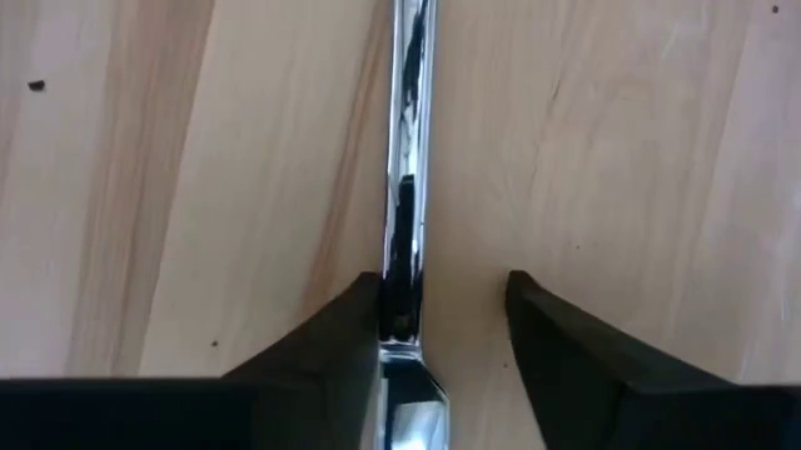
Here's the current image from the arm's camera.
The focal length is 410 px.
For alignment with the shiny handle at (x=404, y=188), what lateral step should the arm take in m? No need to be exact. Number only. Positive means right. -0.01
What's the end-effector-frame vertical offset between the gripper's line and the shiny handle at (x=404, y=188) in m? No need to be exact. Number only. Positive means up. 0.03
